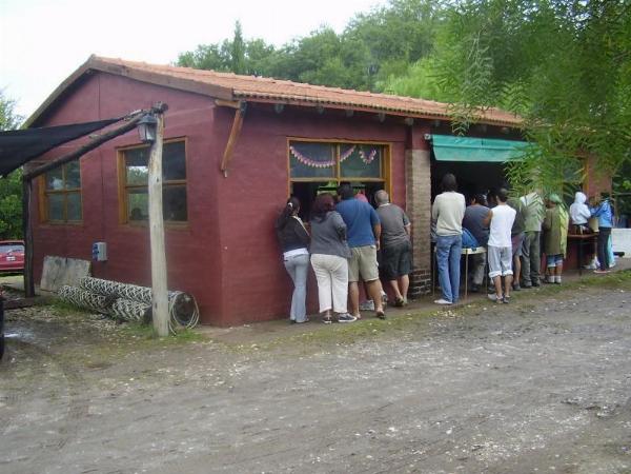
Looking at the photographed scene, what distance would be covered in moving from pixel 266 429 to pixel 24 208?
875cm

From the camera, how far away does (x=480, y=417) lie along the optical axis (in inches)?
204

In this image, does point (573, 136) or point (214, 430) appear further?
point (214, 430)

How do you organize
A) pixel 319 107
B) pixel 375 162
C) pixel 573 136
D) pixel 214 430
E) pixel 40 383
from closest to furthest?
pixel 573 136 → pixel 214 430 → pixel 40 383 → pixel 319 107 → pixel 375 162

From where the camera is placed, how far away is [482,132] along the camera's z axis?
11586mm

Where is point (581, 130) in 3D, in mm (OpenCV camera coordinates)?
(1110, -446, 2754)

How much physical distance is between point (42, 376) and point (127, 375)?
924 millimetres

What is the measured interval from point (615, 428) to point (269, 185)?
18.0 ft

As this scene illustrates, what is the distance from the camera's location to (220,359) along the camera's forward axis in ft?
23.6

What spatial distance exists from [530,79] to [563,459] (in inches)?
103

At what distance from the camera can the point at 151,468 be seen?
4336mm

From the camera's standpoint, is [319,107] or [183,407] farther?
[319,107]

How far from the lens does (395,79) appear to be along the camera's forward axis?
94.4ft

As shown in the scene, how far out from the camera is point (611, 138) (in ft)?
8.87

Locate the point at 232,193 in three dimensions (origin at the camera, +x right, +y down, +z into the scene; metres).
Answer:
(-1.09, -0.57, 8.67)

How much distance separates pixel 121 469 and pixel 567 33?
3682mm

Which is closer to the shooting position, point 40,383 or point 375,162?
point 40,383

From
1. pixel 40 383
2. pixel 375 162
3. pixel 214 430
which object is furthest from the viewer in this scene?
pixel 375 162

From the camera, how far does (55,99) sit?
40.4 feet

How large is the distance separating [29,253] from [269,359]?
674 cm

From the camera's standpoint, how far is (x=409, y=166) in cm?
1066

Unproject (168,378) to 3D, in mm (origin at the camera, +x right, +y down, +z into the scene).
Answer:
(-1457, 1405, 6547)

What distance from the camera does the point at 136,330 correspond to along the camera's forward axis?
8.80 m
